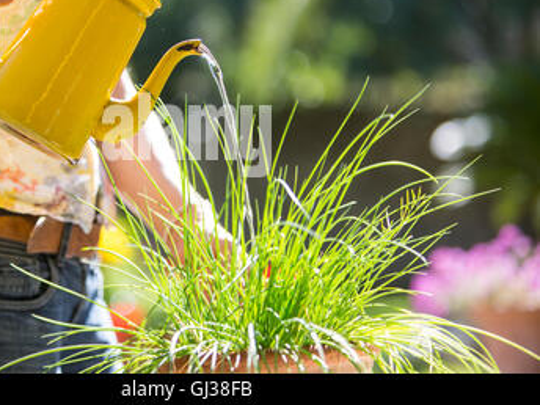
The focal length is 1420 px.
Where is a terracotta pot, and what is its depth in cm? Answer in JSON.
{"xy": [275, 364], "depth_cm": 147.9}
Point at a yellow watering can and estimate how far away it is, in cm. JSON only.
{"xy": [76, 60], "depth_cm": 161.0}
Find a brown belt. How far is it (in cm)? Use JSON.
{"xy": [3, 228], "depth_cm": 183.6}
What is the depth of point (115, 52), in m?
1.626
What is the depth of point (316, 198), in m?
1.658
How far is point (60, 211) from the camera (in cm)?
188.1
